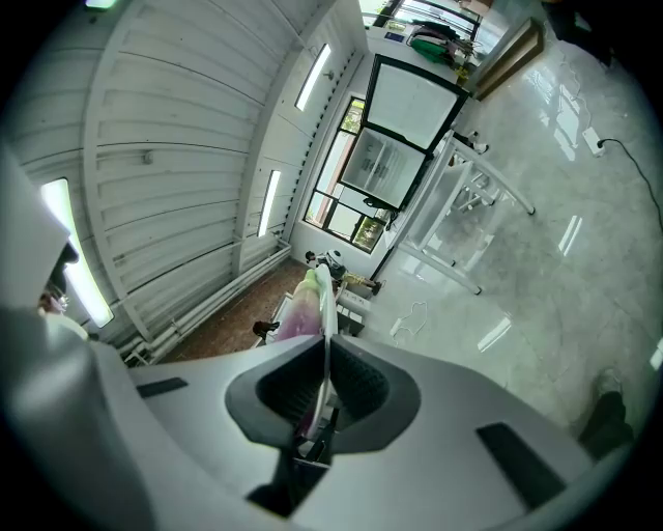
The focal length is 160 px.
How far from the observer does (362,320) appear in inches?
122.84

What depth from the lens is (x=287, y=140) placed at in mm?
2480

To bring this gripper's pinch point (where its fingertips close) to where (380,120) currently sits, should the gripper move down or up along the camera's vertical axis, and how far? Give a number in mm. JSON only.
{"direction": "up", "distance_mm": 856}

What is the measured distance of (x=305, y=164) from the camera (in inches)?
139.08

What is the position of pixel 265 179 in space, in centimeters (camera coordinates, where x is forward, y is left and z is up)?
(258.8, 121.5, 152.6)

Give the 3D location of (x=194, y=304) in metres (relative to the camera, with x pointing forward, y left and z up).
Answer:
(2.207, 2.427, -0.745)

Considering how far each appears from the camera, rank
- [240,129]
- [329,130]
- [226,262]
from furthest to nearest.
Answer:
[329,130], [226,262], [240,129]

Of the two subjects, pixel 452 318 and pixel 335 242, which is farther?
pixel 335 242

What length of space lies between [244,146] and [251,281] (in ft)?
8.491

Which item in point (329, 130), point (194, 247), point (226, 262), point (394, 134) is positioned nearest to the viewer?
point (394, 134)

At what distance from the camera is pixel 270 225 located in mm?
3618

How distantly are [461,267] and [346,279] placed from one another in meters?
2.560

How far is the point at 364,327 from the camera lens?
3028 millimetres

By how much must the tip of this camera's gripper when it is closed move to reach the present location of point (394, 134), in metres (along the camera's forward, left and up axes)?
(0.609, -0.367, 0.786)

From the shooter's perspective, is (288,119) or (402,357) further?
(288,119)

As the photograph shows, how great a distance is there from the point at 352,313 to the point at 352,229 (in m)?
2.065

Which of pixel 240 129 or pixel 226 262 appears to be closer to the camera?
pixel 240 129

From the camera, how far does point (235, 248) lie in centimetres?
267.1

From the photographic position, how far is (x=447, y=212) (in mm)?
838

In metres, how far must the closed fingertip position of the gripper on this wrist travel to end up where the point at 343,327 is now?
3.345

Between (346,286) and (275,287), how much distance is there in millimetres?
1697

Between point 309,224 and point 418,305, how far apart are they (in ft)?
11.093

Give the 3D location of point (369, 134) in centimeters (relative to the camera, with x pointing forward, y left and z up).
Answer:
(84.4, -24.8, 83.7)

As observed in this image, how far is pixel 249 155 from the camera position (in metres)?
1.903

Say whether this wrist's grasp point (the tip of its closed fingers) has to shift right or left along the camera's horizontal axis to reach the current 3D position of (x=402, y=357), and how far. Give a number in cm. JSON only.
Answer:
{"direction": "right", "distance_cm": 4.4}

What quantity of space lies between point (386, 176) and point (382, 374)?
4.198ft

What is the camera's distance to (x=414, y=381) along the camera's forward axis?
53 mm
